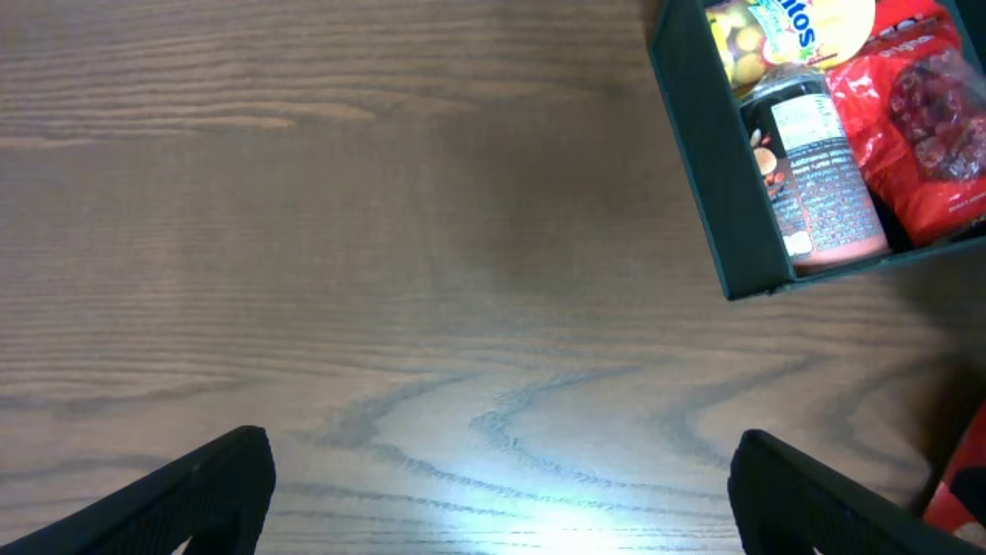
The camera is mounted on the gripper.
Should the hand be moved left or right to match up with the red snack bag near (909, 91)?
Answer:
right
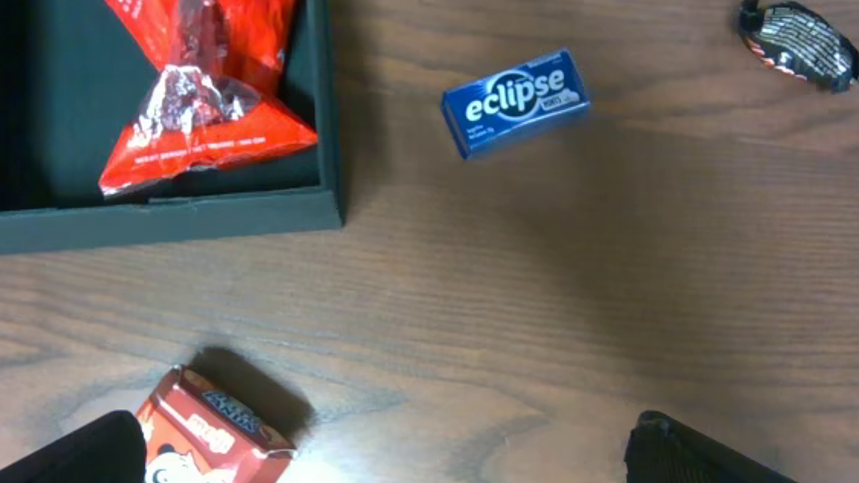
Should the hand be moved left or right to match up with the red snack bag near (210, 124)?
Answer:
left
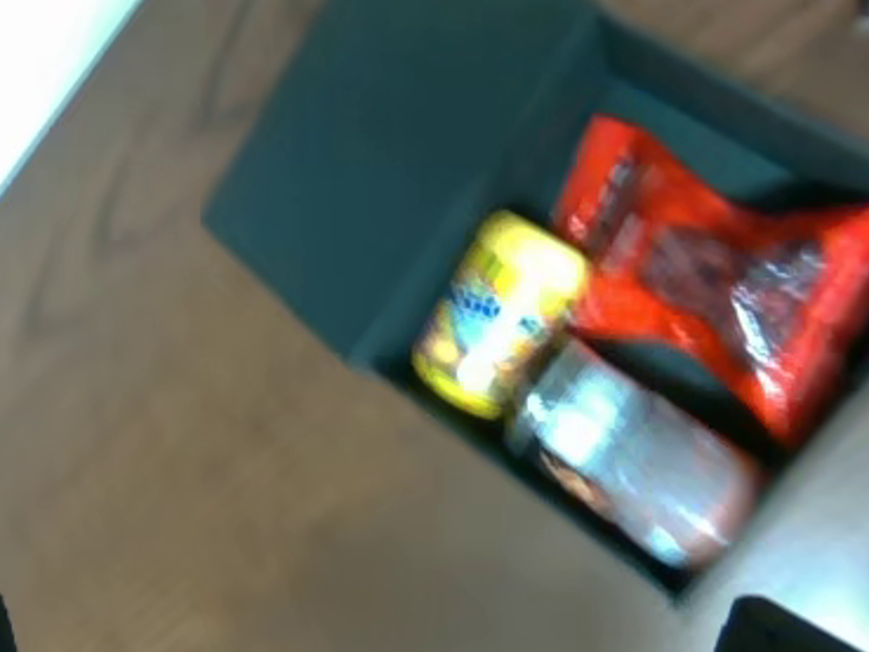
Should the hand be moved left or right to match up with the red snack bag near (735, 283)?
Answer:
right
